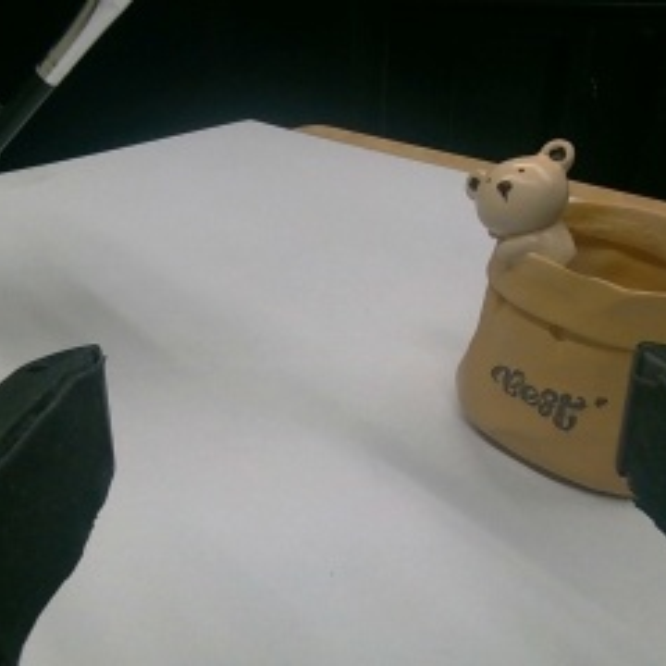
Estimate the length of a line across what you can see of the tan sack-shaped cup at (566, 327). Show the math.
Real span ~ 9.8 cm
Edges: (502, 448), (630, 208)
Span in the image = sqrt((630 - 502)**2 + (448 - 208)**2) = 272 px
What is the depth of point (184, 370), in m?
0.276
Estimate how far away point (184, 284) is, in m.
0.350
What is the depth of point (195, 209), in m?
0.461
